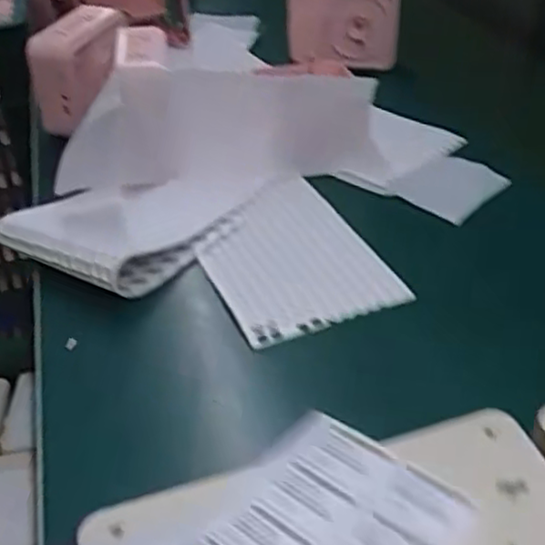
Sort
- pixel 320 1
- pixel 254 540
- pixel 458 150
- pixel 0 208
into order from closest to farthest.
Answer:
pixel 254 540, pixel 458 150, pixel 320 1, pixel 0 208

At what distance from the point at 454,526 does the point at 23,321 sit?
82.5 centimetres

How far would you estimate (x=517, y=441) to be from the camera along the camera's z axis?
1.100ft

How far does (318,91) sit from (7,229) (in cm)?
26.5

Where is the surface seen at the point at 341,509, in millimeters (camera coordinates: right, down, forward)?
(30, 103, 309)

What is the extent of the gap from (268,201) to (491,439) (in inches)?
12.08

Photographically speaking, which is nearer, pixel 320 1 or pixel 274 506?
pixel 274 506

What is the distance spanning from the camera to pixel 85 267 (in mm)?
499

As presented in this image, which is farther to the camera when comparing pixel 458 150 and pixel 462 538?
pixel 458 150

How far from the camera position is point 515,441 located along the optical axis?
33.6cm

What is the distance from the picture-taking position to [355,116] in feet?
1.986

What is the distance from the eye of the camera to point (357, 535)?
299 mm

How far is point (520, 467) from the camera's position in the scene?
32.2 cm

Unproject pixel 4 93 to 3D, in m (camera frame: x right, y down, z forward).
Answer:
(-0.313, -0.210, 0.848)

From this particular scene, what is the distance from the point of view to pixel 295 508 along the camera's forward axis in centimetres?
30.8

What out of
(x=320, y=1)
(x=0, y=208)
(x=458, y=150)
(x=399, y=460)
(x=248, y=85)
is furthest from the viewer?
(x=0, y=208)

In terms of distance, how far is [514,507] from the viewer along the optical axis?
1.010 ft

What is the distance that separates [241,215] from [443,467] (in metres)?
0.305

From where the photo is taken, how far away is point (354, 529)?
30.1 cm

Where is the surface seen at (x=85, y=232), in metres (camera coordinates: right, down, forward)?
(-0.137, -0.030, 0.532)

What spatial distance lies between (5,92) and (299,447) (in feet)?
2.206

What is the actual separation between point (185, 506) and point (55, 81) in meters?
0.476
